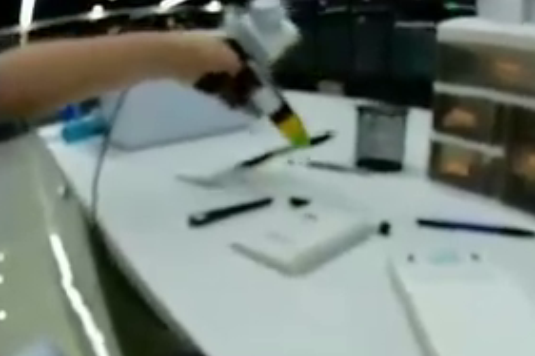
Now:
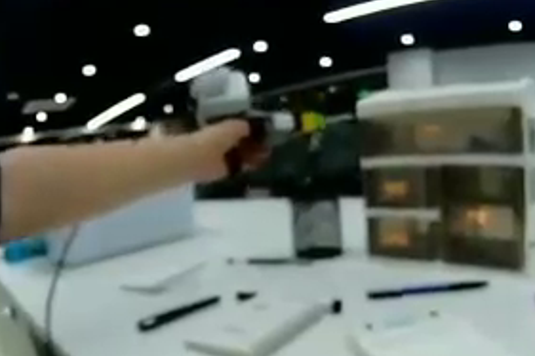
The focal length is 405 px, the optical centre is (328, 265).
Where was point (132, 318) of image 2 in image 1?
[183, 211]
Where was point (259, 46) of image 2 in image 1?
out of view
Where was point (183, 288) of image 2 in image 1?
[238, 184]
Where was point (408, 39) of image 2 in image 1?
out of view
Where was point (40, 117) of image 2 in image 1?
out of view
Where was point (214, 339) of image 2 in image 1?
[259, 245]
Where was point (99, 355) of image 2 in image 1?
[147, 247]
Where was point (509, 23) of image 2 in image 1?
out of view
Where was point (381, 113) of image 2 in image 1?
[461, 40]
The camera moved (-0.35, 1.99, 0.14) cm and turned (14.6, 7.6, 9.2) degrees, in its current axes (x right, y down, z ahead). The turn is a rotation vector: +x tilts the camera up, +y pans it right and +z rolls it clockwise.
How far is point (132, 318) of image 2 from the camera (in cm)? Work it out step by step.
Same point in image 1: (183, 211)
Lens distortion: too large to triangulate
Estimated depth ≈ 41.9 cm
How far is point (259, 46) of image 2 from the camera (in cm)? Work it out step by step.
Same point in image 1: out of view, so can't triangulate
Estimated depth ≈ 488.3 cm
